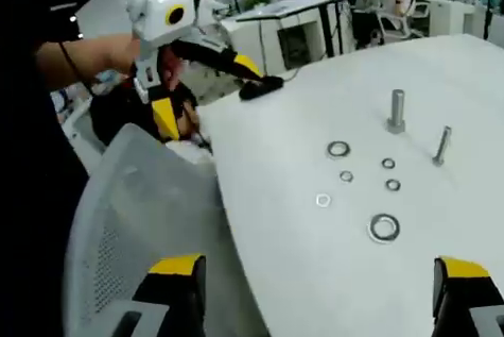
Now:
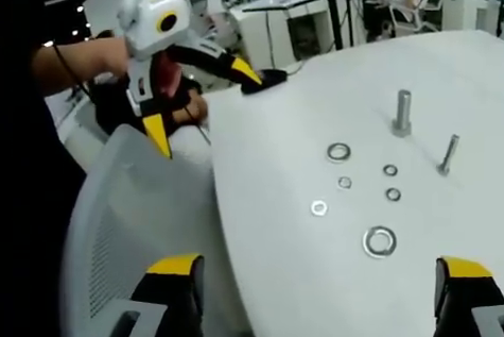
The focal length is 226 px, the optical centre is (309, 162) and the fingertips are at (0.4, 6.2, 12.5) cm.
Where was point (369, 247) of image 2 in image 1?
[374, 233]
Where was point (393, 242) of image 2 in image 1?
[396, 228]
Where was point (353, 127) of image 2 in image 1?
[351, 126]
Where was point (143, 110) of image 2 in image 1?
[151, 96]
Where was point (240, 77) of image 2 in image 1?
[243, 71]
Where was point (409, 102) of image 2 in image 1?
[402, 101]
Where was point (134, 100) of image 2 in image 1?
[142, 87]
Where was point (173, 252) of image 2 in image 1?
[175, 252]
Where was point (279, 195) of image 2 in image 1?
[283, 190]
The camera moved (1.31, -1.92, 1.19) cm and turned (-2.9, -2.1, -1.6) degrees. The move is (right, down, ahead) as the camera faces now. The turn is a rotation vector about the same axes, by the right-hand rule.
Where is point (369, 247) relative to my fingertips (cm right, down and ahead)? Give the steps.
Match in image 1: (374, 233)
Lens distortion: small
With the camera's turn undone = (374, 233) rotated by (2.9, 2.1, 1.6) degrees = (380, 223)
Shift in y = 223 - 247 = -24 px
Pixels from centre = 223 - 162 = 61 px
Depth = (focal length * move down - pixels from centre * move ahead) / shift = (226 * (-1.92) - 61 * 1.19) / (-24) = (-433.92 - 72.59) / (-24) = -506.51 / (-24) = 21.1 cm
Right of the camera ~ 6.0 cm
Down from the camera ~ 8.6 cm
Offset = (right, down, depth) - fingertips = (6.0, 8.6, 21.1) - (0.4, 6.2, 12.5) = (5.6, 2.4, 8.6) cm
Would the fingertips close on that exact spot? no
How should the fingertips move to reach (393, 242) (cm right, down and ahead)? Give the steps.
Match in image 1: (396, 228)
Lens distortion: too large to triangulate
Estimated depth ~ 20.8 cm
Right of the camera ~ 8.5 cm
Down from the camera ~ 8.2 cm
Offset = (right, down, depth) - fingertips = (8.5, 8.2, 20.8) - (0.4, 6.2, 12.5) = (8.1, 2.0, 8.3) cm
Would the fingertips close on that exact spot? no
